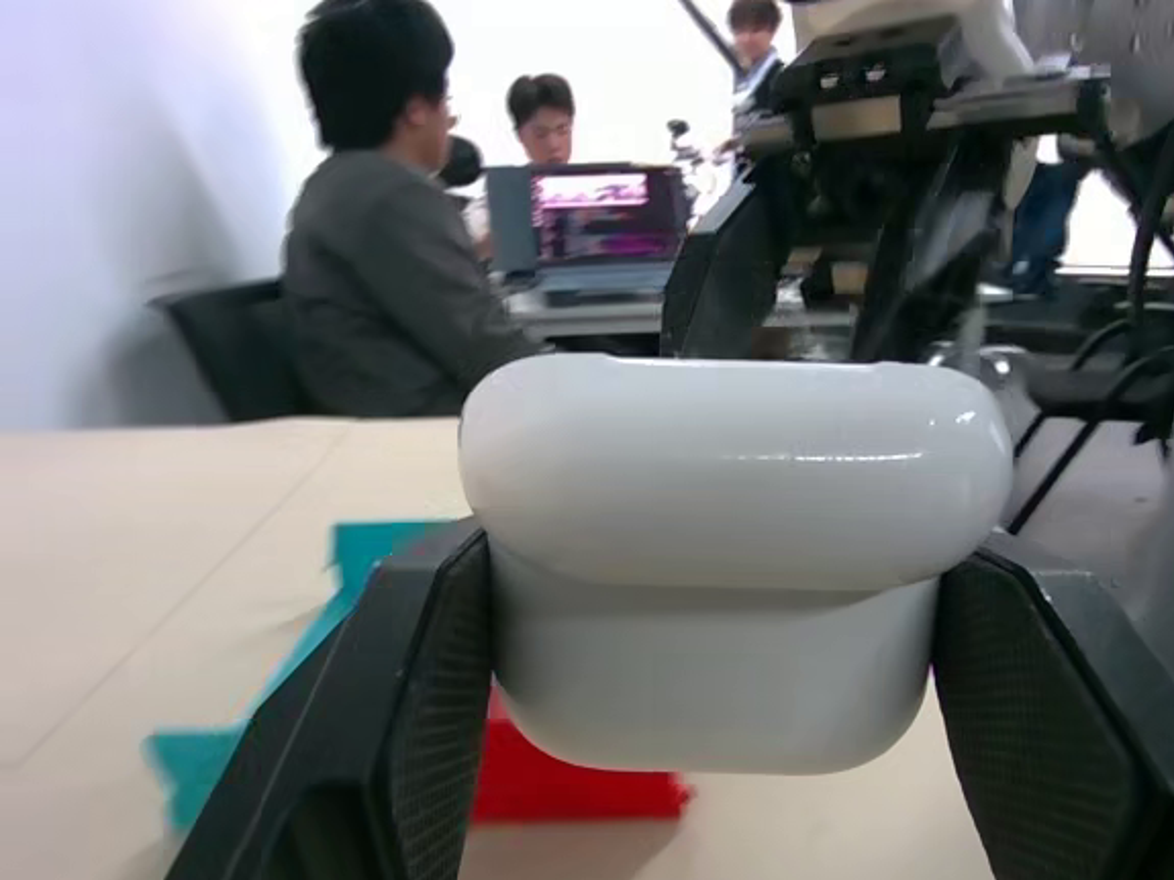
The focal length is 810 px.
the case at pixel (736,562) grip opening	4.7 cm
